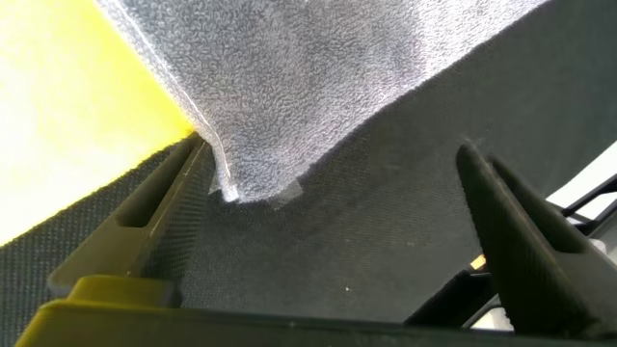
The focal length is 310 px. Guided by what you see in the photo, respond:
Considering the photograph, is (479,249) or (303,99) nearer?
(303,99)

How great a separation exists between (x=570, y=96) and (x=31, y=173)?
1.032ft

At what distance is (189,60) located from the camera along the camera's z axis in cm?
10.6

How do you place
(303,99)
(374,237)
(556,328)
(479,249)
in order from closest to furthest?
(556,328), (303,99), (374,237), (479,249)

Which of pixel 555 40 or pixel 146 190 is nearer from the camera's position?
pixel 146 190

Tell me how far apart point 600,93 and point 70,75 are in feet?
1.114

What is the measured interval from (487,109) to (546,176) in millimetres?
111

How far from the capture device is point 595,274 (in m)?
0.069

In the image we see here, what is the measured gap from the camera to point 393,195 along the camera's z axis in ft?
0.594

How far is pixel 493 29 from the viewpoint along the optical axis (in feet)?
0.551

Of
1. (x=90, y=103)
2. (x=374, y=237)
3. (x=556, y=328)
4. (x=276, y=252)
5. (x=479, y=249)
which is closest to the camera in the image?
(x=556, y=328)

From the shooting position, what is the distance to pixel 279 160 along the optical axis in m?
0.141

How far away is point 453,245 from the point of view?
0.747ft

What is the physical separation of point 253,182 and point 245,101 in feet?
0.120

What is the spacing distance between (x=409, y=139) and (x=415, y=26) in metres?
0.057

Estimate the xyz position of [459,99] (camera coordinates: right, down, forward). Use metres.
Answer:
(0.090, -0.041, 0.177)

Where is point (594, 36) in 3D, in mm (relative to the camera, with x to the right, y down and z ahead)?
(201, -94, 213)

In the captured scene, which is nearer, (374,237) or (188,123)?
(188,123)

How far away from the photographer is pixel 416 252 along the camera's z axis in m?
0.210

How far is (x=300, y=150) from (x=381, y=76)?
52 millimetres

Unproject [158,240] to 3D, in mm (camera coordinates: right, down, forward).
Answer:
(-35, 17, 75)

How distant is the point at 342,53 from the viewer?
132 mm

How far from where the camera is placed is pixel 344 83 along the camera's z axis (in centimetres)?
14.0
